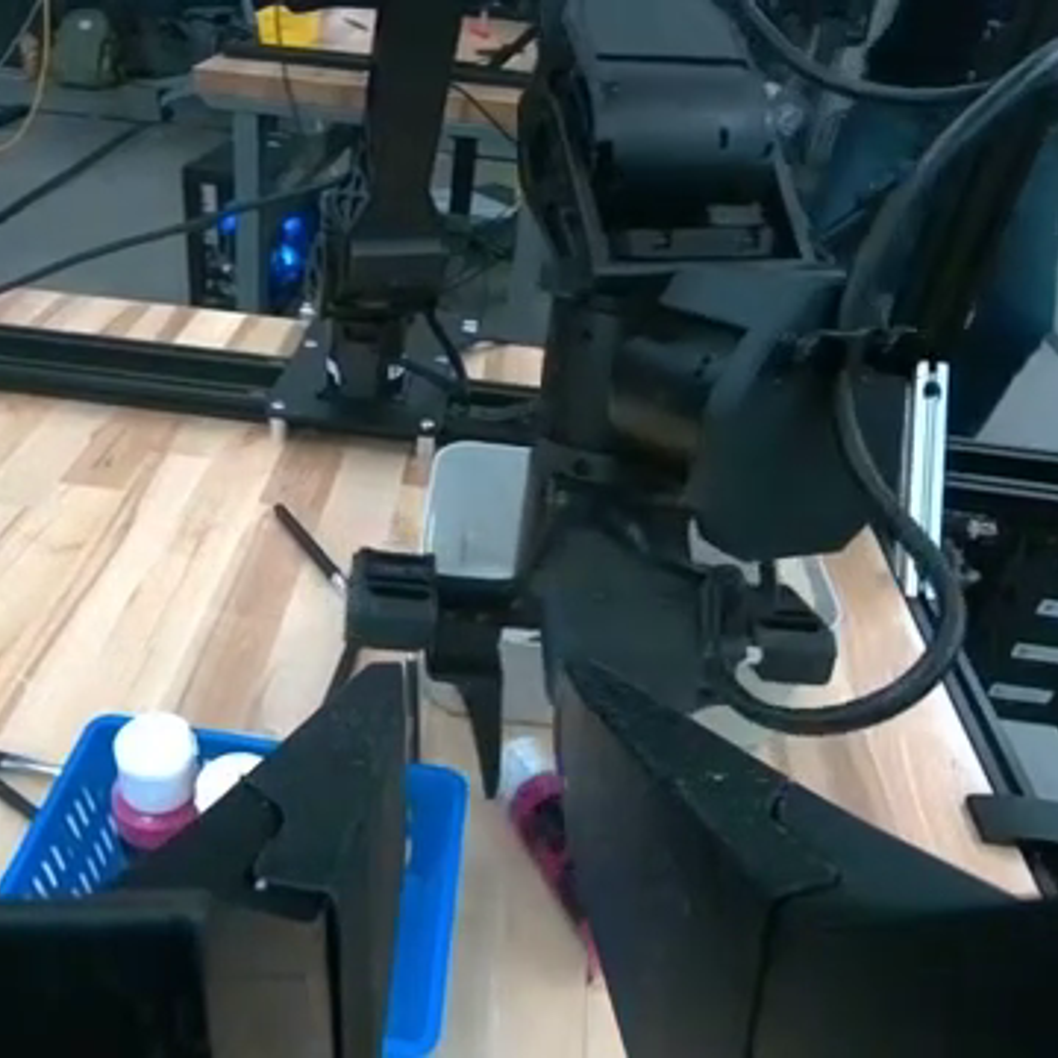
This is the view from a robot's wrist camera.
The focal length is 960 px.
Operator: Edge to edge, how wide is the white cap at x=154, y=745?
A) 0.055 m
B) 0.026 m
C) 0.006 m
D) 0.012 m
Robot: B
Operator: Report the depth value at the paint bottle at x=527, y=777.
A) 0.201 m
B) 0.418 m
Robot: B
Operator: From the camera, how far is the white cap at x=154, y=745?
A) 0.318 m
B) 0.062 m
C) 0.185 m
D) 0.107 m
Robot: A
